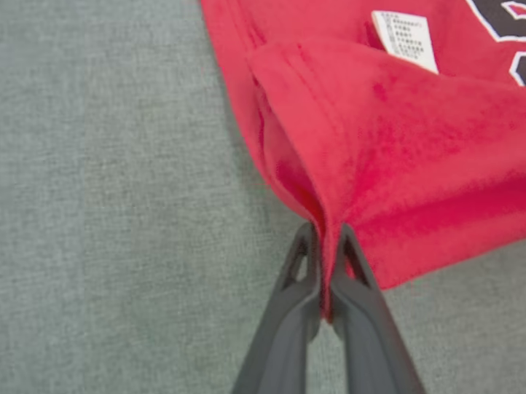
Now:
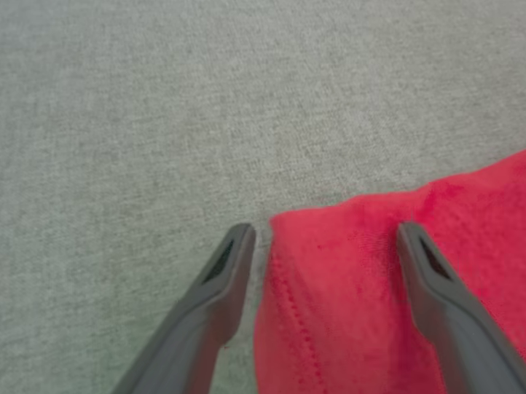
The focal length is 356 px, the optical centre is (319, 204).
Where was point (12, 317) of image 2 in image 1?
out of view
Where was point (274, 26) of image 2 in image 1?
out of view
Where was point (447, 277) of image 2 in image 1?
on the gripper
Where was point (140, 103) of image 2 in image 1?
out of view
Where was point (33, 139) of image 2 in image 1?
out of view
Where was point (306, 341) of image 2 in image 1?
out of view
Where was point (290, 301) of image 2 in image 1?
out of view
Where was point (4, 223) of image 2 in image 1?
out of view
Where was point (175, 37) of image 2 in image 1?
out of view
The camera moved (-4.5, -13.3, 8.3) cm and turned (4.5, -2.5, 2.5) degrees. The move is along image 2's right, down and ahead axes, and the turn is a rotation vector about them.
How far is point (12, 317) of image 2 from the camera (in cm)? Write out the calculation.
In image 1: out of view, so can't triangulate
Estimated depth: about 9.2 cm
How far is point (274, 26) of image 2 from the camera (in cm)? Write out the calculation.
In image 1: out of view, so can't triangulate
Estimated depth: about 15.5 cm
